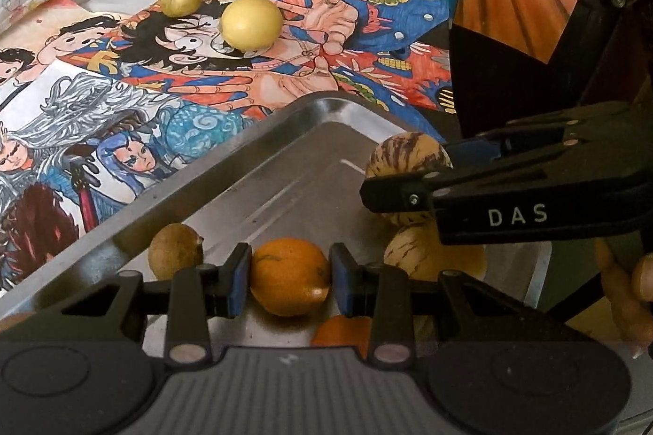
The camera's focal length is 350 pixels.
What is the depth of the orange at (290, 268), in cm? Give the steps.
True span ≈ 3.5 cm
Opposite edges: (290, 237), (290, 317)
Span in pixels = 317 − 237 = 80 px
Depth = focal length × true span / span in pixels = 350 × 3.5 / 80 = 15.3 cm
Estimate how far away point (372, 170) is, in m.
0.183
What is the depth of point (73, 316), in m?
0.065
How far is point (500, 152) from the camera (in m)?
0.175
